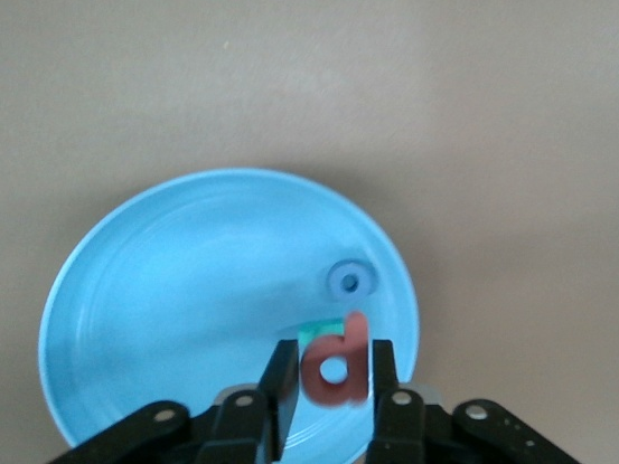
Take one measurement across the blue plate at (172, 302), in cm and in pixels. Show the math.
True size ≈ 18.4 cm
Opposite edges: (42, 327), (400, 257)
Size in the image = sqrt((400 - 42)^2 + (327 - 257)^2) = 365 px
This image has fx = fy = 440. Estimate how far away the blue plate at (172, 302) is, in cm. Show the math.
Depth = focal length * true size / size in the image = 440 * 18.4 / 365 = 22.2 cm
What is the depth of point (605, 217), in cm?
30.2
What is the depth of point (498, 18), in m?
0.267
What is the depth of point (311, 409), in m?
0.267
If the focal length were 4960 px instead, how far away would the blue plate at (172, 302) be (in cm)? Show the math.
Depth = focal length * true size / size in the image = 4960 * 18.4 / 365 = 250.0 cm
